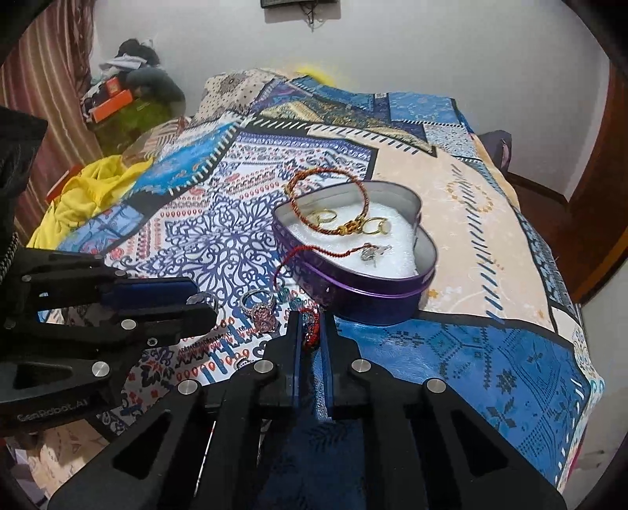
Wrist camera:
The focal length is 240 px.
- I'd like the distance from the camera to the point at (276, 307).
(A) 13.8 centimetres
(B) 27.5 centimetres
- (A)
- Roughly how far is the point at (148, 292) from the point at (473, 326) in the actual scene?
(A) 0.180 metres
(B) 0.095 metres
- (A)
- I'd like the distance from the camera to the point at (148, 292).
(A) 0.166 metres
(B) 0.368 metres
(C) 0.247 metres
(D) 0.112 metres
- (D)
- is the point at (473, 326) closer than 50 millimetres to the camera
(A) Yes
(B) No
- (B)
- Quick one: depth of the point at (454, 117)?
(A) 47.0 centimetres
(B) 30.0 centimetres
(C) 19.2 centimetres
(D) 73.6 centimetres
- (A)
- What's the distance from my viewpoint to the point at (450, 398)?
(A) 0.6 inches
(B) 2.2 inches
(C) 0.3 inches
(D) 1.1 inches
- (B)
